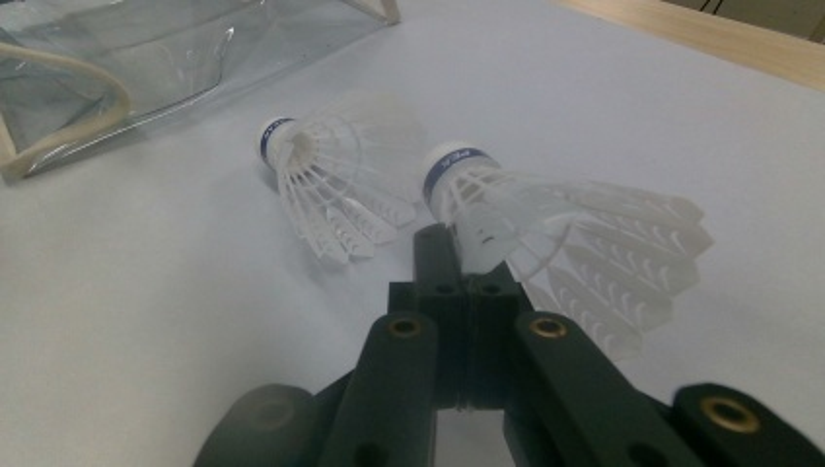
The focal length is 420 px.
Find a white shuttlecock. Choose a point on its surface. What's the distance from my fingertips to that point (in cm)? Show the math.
Where the fingertips would meet: at (445, 265), depth ≈ 11.2 cm
White shuttlecock: at (600, 244), depth ≈ 12.1 cm
Ahead = object depth − fingertip depth = 12.1 − 11.2 = 0.9 cm
Right of the fingertips ≈ 4.5 cm
Down from the fingertips ≈ -0.5 cm
Total distance = √(ahead² + right² + down²) = √(0.9² + 4.5² + (-0.5)²) = 4.6 cm
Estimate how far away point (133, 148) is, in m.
0.223
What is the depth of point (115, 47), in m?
0.283
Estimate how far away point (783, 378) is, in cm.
13.1
